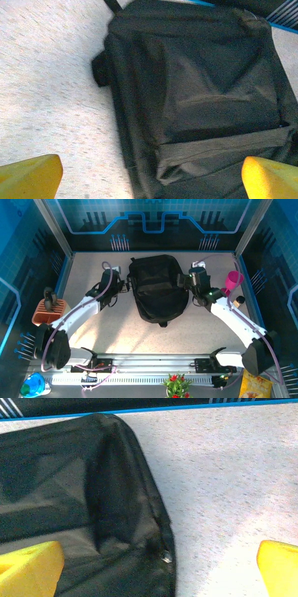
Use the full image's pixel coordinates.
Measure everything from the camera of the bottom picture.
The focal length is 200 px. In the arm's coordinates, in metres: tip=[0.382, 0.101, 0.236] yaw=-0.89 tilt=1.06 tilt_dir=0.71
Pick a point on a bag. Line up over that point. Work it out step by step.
Bag: at (72, 497)
Going straight down, the gripper lands at: (166, 588)
Gap right in the picture: about -0.120 m
Gap up in the picture: about 0.101 m
Picture right, in the arm's axes = (cos(yaw), sin(yaw)) = (cos(-0.89), sin(-0.89)) = (0.629, -0.777)
Picture up, in the arm's axes = (-sin(yaw), cos(yaw)) = (0.777, 0.629)
Move = gap right * picture right + gap up * picture up = -0.120 * (0.629, -0.777) + 0.101 * (0.777, 0.629) = (0.003, 0.157) m
New position = tip + move = (0.382, 0.101) + (0.003, 0.157) = (0.385, 0.258) m
Distance to move = sqrt(0.003^2 + 0.157^2) = 0.157 m
Lined up before moving (within 0.02 m)? 0.157 >= 0.02, so no
